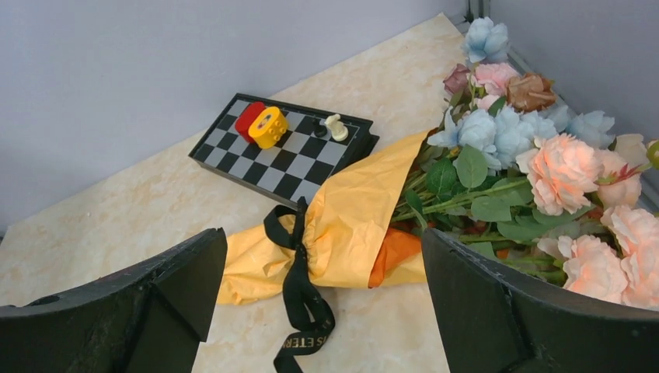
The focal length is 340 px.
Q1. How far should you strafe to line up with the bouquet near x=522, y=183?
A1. Right by 18.6 centimetres

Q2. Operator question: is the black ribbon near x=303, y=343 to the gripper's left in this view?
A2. Yes

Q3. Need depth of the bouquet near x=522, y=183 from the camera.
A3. 31.5 centimetres

